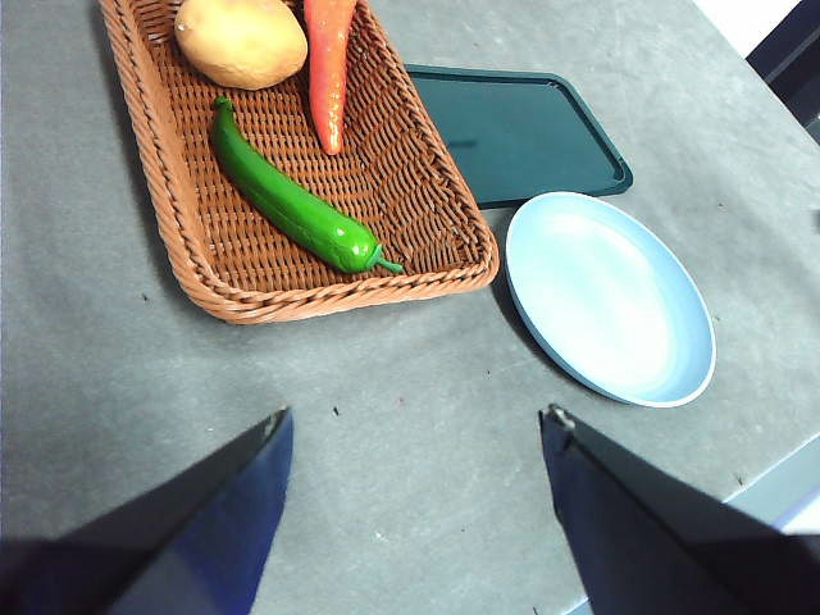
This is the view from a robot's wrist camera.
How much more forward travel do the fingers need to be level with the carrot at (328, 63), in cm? The carrot at (328, 63) is 33.4 cm ahead.
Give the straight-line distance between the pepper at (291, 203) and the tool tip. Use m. 0.249 m.
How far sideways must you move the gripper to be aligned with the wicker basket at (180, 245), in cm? Close to 11.6 cm left.
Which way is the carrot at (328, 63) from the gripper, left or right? Hmm, left.
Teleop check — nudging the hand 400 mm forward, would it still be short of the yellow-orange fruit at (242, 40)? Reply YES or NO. NO.
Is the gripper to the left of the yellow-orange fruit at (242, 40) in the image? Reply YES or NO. NO.
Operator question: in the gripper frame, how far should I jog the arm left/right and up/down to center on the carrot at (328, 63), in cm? It's 6.5 cm left and 9.0 cm up.
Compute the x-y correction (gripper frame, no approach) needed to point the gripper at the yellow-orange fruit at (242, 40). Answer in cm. You'd move 11.4 cm left and 10.2 cm up.
